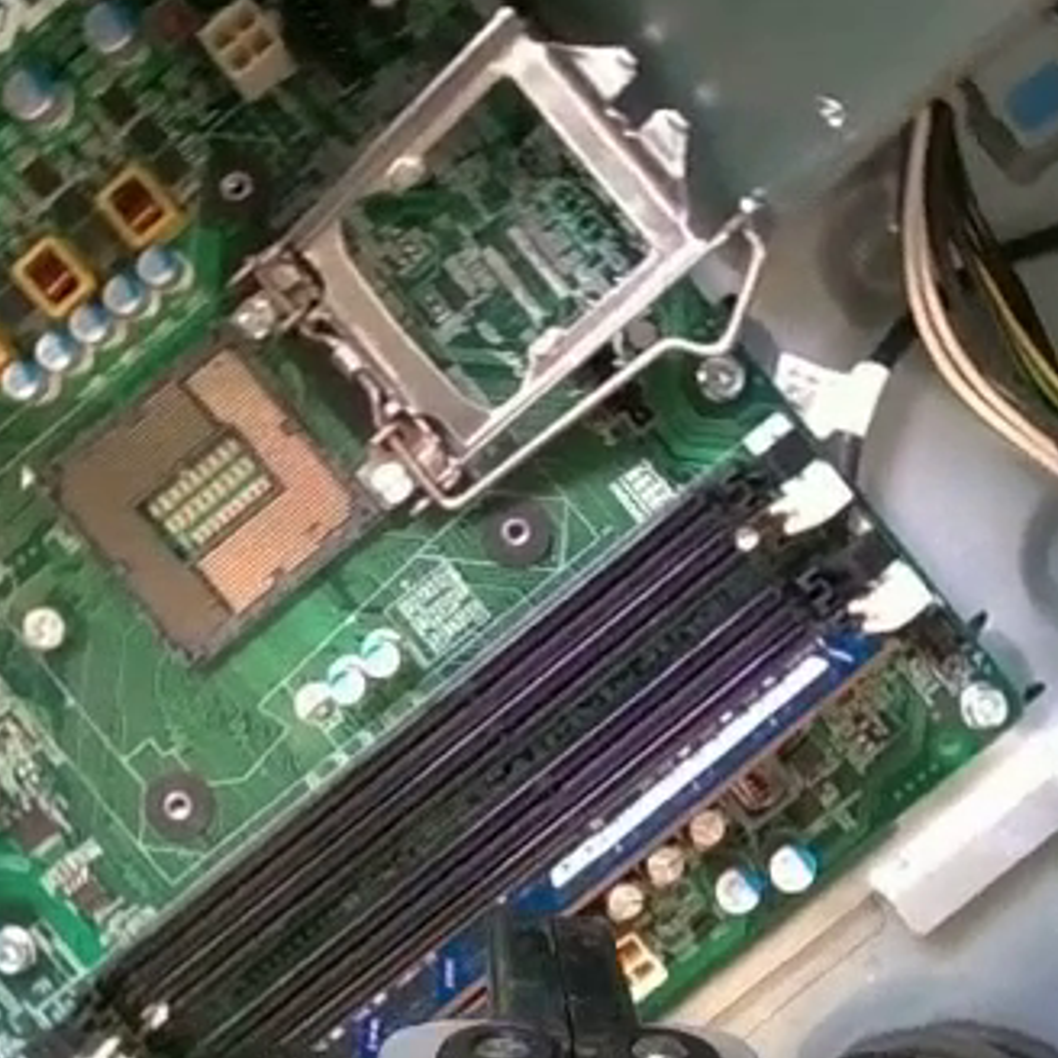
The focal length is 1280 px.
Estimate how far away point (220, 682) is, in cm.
21.8
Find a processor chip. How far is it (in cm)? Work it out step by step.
Position in the image: (208, 491)
Edge pixels: (133, 406), (283, 592)
Apparent size = √((283 − 133)² + (592 − 406)²) = 239 px
Actual size ≈ 4.0 cm
Depth = focal length × actual size ÷ apparent size = 1280 × 4.0 ÷ 239 = 21.4 cm
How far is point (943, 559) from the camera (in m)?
0.226
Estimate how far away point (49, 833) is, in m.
0.219
